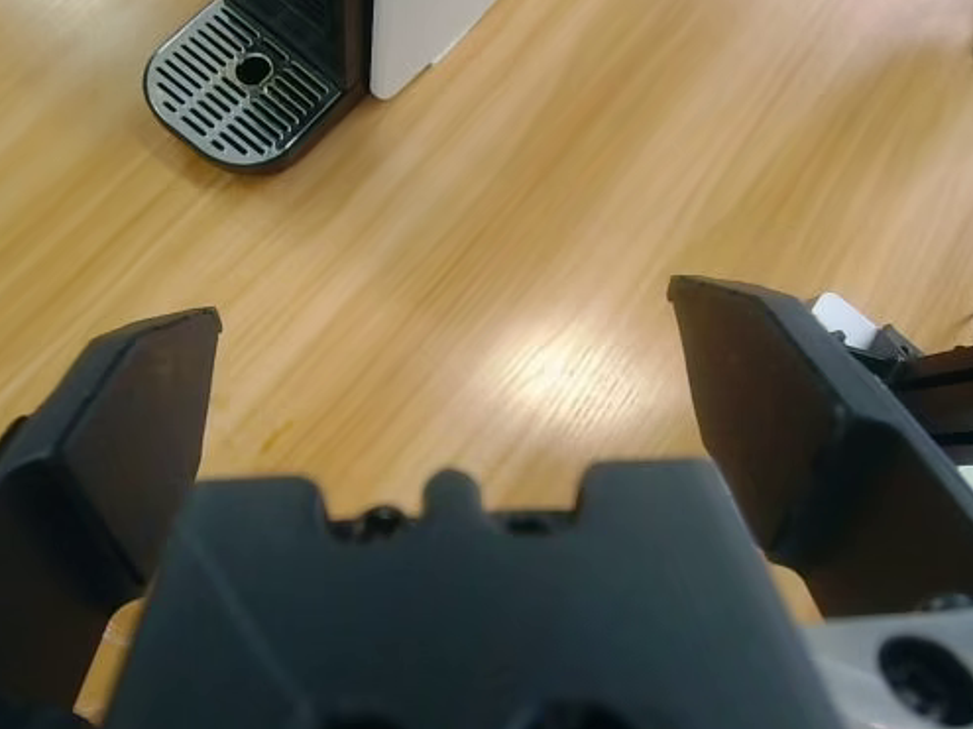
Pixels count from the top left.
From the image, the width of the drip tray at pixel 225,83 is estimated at 83 millimeters.
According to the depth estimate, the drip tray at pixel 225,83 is 297 millimeters from the camera.
